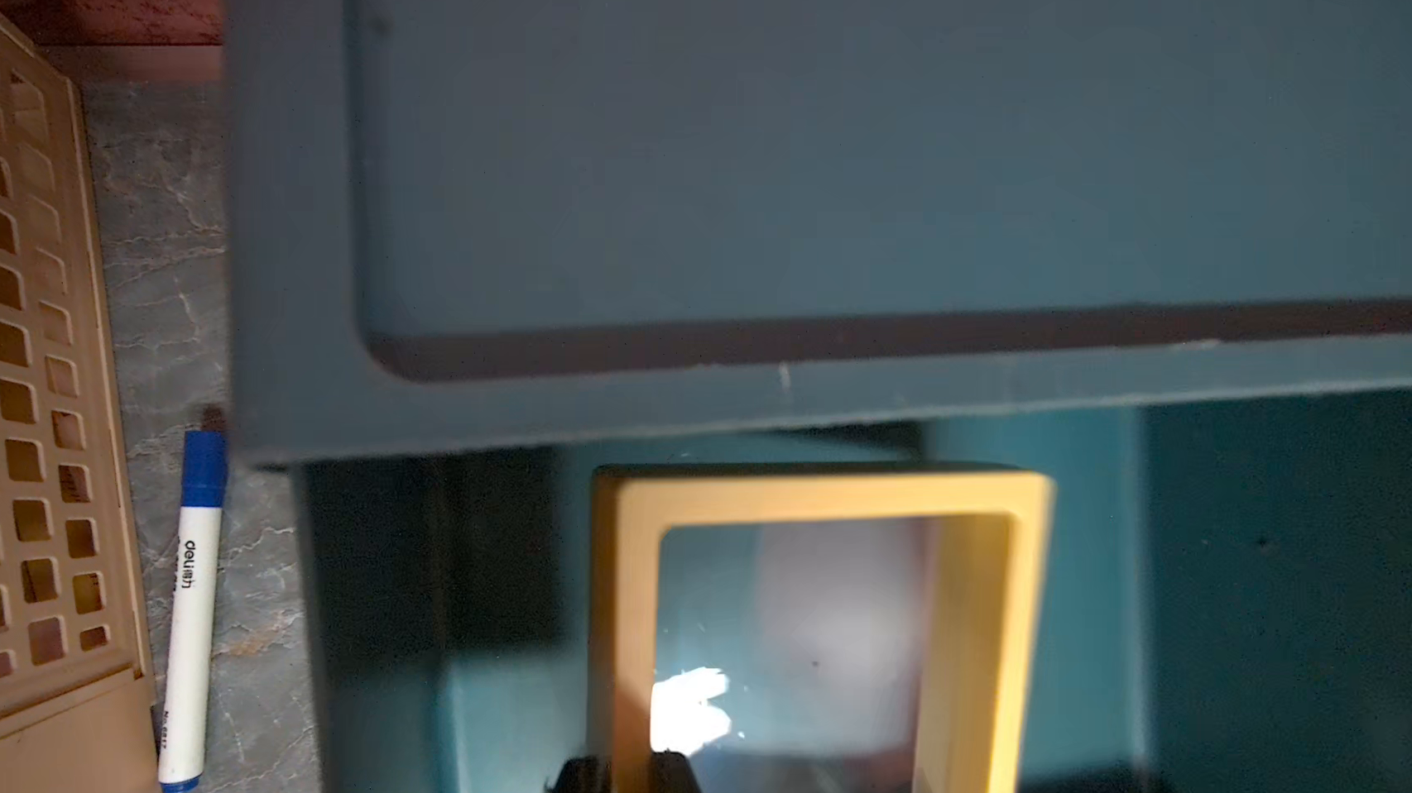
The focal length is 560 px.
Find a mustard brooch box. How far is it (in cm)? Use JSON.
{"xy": [990, 662], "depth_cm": 11.4}
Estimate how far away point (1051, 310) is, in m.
0.065
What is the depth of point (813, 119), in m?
0.062
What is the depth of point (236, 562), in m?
0.255
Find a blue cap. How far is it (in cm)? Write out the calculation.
Location: (204, 470)
Endpoints: (203, 507), (206, 432)
Apparent span = √((206 − 203)² + (507 − 432)²) = 75 px
Real span ≈ 3.1 cm
Depth = focal length × real span ÷ apparent span = 560 × 3.1 ÷ 75 = 23.1 cm
